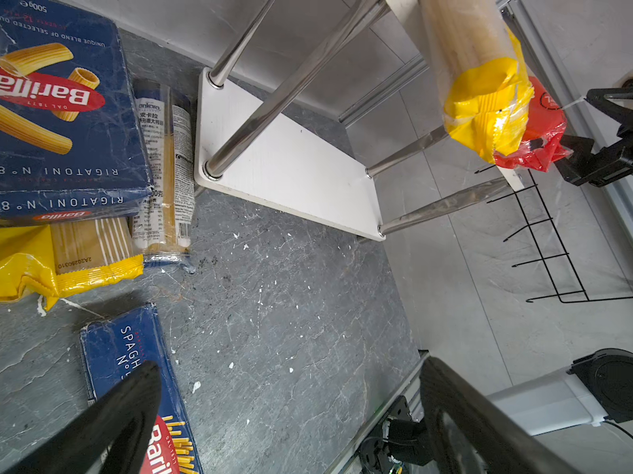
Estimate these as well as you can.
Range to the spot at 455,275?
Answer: 77.0 centimetres
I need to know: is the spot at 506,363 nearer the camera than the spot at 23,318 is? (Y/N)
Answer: N
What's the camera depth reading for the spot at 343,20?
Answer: 20.6 centimetres
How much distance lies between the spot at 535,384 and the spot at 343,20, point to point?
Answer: 52.5 centimetres
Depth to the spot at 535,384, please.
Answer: 43.6 centimetres
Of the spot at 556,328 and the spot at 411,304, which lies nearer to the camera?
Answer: the spot at 556,328
